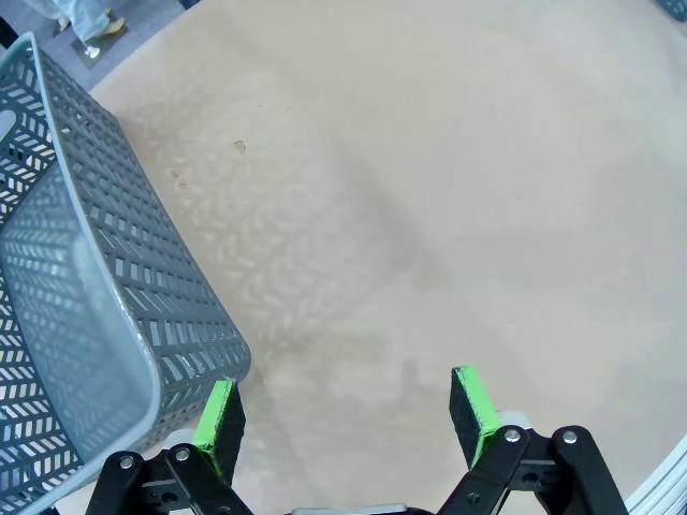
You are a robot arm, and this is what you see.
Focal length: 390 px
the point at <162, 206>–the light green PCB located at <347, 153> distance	not in the image
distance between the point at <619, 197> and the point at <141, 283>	12.4 inches
